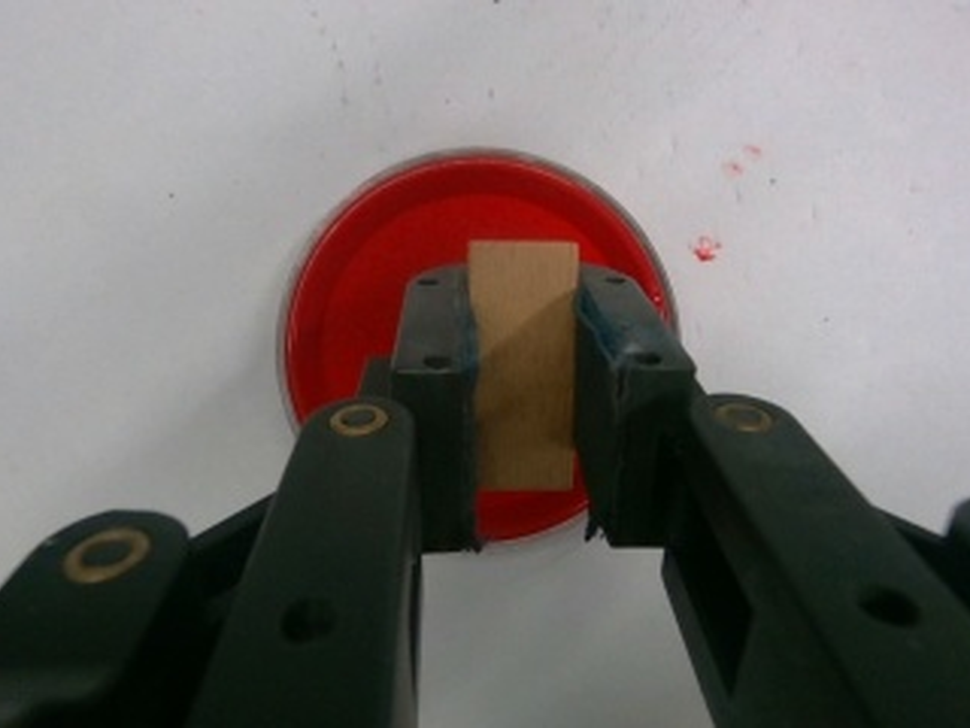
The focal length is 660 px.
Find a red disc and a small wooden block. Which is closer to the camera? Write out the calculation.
Red disc: at (456, 198), depth ≈ 13.1 cm
Small wooden block: at (522, 274), depth ≈ 9.7 cm
Comparison: 9.7 < 13.1
Closer to the camera: small wooden block
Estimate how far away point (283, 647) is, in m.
0.05
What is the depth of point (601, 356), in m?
0.09
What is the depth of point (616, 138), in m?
0.14
